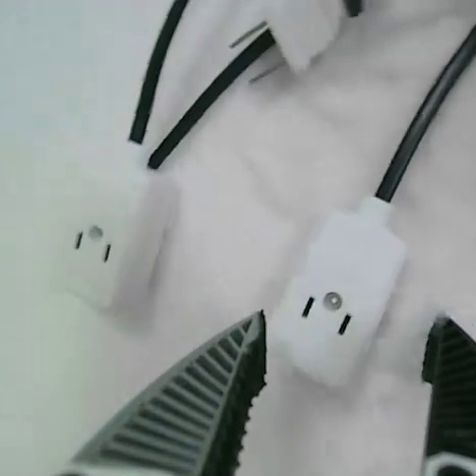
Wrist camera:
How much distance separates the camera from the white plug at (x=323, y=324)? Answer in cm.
Approximately 13.5 cm.
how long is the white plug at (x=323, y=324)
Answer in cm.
5.5 cm, roughly.
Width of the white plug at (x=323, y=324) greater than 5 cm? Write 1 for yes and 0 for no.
0
